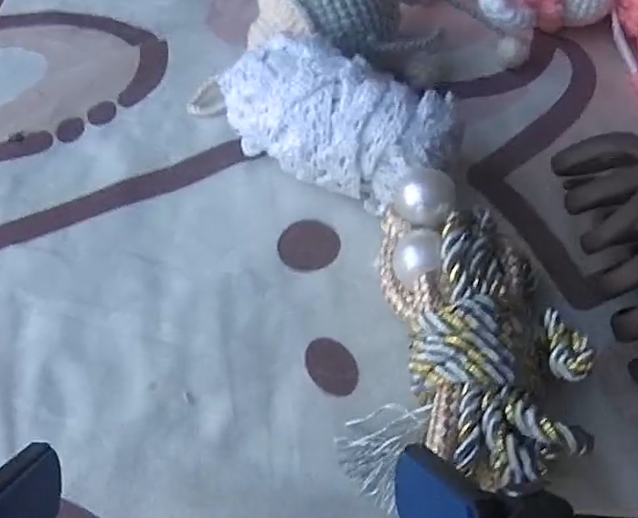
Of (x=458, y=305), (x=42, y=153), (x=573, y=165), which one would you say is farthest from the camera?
(x=42, y=153)

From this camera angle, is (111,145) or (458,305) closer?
(458,305)

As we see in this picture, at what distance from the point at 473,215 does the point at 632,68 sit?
145 millimetres

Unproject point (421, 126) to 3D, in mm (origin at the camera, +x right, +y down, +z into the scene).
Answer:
(33, -41, 209)

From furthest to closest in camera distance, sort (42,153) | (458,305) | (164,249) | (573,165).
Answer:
(42,153) → (164,249) → (573,165) → (458,305)

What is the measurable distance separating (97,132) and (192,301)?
0.088 m

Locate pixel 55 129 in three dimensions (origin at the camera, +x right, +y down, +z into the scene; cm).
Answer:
(-10.5, -5.4, 25.7)

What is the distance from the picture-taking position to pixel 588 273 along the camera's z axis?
8.86 inches

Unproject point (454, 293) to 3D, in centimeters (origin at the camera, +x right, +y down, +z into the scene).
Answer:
(3.7, 0.9, 18.3)

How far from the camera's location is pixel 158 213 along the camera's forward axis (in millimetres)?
235

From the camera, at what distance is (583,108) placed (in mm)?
267

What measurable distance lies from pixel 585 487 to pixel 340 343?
8.9 centimetres

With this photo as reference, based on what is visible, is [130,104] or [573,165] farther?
[130,104]

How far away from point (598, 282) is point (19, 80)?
24.9cm

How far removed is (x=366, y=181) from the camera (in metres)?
0.219

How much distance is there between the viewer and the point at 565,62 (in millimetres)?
283

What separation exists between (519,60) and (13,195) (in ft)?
0.695

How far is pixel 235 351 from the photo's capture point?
20.8cm

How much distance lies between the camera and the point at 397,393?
0.202 metres

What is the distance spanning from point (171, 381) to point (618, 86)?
22.6 cm

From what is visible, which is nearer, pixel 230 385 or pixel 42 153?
pixel 230 385

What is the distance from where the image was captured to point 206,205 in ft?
0.778

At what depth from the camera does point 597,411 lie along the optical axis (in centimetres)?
19.9
